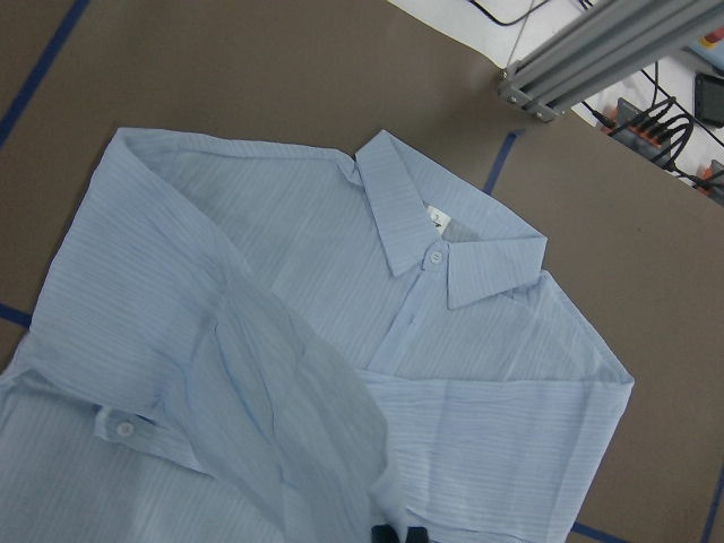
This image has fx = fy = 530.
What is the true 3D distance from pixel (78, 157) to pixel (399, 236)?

Roughly 0.278m in a straight line.

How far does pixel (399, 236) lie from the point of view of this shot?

Looks like 0.494m.

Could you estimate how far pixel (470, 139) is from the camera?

Its depth is about 0.525m.

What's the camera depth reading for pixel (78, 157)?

I'd say 0.419m.

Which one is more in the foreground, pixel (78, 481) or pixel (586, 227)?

Pretty sure it's pixel (78, 481).

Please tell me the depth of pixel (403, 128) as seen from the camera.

I'd say 0.505m.

